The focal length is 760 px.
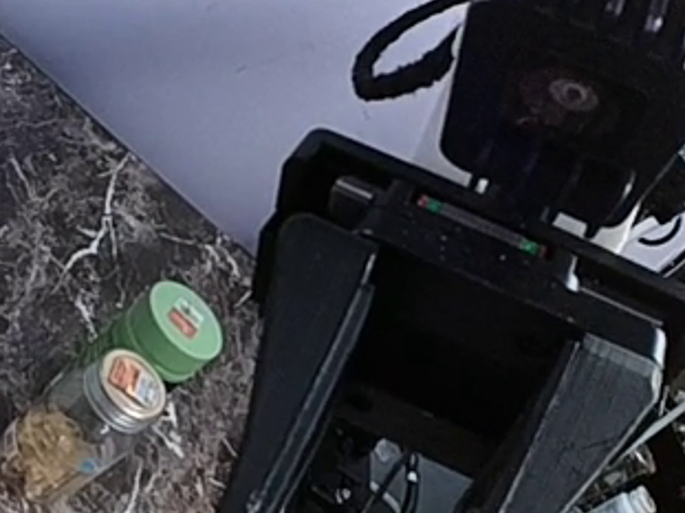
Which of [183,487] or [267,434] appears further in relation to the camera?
[183,487]

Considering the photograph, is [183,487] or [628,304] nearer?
[628,304]

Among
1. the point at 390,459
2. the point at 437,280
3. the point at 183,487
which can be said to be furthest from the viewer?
the point at 390,459

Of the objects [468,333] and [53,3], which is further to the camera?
[53,3]

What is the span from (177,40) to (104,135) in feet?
0.40

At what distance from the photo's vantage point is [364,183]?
0.563 ft

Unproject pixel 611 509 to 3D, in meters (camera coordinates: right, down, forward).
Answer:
(0.343, 0.320, 0.885)

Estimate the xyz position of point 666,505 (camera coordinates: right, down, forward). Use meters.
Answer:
(1.548, 1.182, 3.252)

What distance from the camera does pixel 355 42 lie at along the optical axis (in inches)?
27.49

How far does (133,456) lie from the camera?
0.44 meters

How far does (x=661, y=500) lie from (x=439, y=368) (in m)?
3.63

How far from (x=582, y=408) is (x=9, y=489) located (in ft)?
1.05

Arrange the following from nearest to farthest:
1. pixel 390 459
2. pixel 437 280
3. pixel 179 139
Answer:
1. pixel 437 280
2. pixel 390 459
3. pixel 179 139

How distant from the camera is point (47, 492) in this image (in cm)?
35.6

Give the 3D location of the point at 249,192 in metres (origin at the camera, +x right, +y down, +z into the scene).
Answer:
(-0.095, -0.066, 0.774)

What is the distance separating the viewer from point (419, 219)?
0.530 ft

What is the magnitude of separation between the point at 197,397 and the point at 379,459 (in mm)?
201

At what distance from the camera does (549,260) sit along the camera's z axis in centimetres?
16.4

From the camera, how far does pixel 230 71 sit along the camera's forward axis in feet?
2.34

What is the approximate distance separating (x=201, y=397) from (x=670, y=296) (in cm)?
42.1

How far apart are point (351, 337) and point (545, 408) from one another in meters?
0.04

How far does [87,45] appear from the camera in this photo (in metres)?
0.70

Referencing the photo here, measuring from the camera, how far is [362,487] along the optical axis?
603 mm
